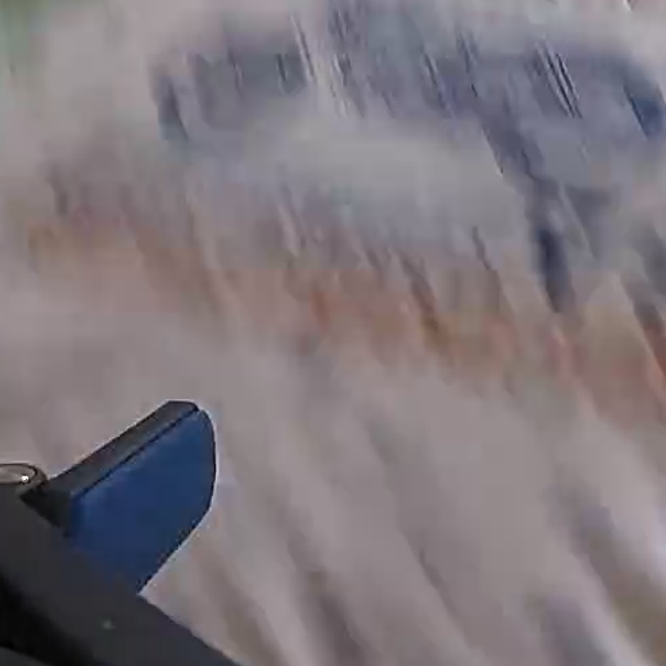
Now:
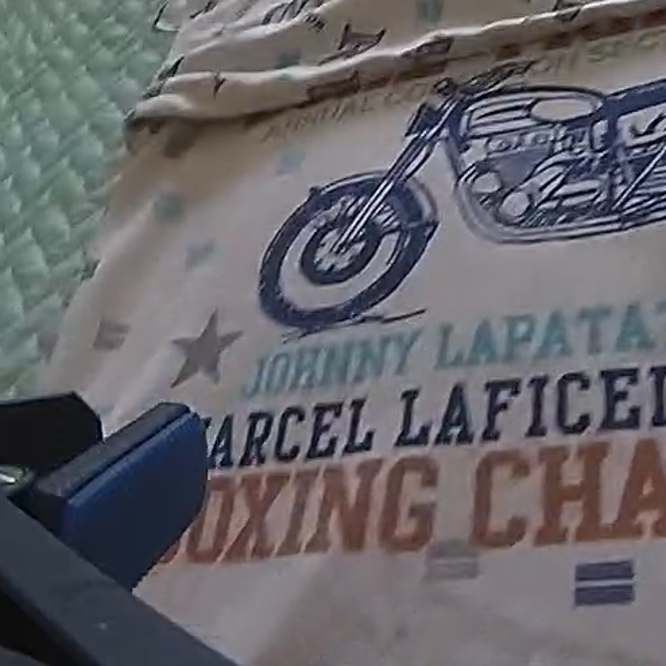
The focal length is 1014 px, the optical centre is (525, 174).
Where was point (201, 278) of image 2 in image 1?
[118, 94]
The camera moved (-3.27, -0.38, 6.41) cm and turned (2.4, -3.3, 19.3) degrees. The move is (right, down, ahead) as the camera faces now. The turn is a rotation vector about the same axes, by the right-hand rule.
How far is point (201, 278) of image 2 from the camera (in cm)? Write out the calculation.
Same point in image 1: (118, 94)
Lens distortion: too large to triangulate
Estimated depth ≈ 30.3 cm
